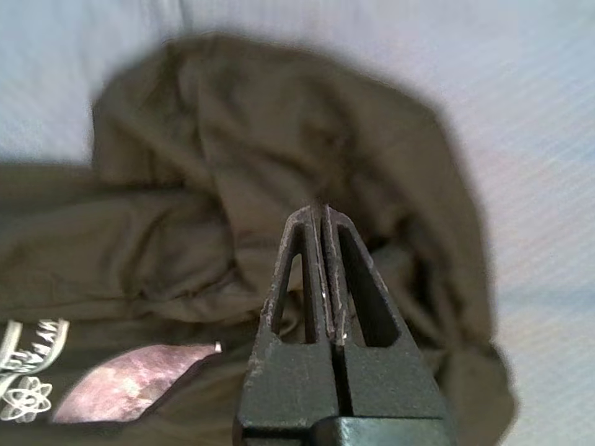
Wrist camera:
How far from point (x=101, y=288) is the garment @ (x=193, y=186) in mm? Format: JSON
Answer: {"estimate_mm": 81}
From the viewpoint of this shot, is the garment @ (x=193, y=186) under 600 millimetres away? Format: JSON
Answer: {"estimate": true}
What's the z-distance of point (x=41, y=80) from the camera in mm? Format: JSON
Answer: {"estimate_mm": 236}
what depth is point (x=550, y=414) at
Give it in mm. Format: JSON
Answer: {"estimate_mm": 259}
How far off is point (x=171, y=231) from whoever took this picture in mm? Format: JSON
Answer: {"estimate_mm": 239}
